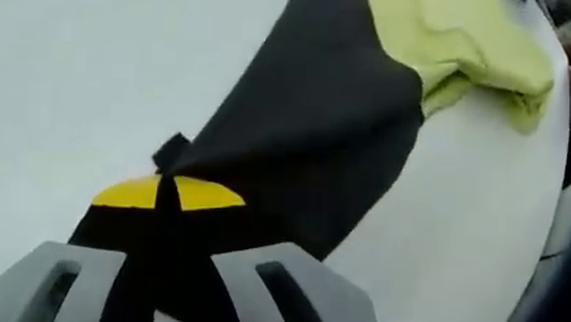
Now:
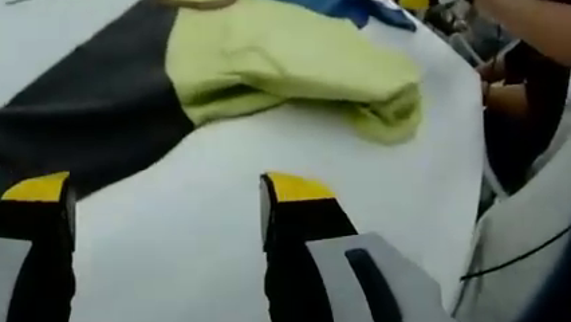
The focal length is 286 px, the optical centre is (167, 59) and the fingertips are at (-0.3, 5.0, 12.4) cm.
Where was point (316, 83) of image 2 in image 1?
[503, 72]
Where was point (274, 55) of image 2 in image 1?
[473, 37]
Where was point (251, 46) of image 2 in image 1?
[456, 26]
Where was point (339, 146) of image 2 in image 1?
[503, 137]
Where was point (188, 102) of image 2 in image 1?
[425, 96]
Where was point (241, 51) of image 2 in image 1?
[449, 32]
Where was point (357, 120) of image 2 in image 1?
[512, 108]
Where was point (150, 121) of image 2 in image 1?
[393, 124]
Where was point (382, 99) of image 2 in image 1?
[536, 93]
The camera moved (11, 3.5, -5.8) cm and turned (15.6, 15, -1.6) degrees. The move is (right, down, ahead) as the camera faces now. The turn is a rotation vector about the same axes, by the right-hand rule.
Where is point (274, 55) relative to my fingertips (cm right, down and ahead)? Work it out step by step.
Match in image 1: (473, 37)
Lens distortion: too large to triangulate
Depth ≈ 23.9 cm
Right of the camera ≈ 9.4 cm
Down from the camera ≈ -0.3 cm
Offset = (right, down, depth) − fingertips = (9.4, -0.3, 23.9) − (-0.3, 5.0, 12.4) = (9.7, -5.3, 11.5) cm
Between the fingers? no
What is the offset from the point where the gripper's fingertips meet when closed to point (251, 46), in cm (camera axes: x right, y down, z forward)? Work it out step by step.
Match in image 1: (456, 26)
Lens distortion: too large to triangulate
Depth ≈ 26.0 cm
Right of the camera ≈ 7.9 cm
Down from the camera ≈ -1.2 cm
Offset = (right, down, depth) − fingertips = (7.9, -1.2, 26.0) − (-0.3, 5.0, 12.4) = (8.2, -6.2, 13.6) cm
Between the fingers? no
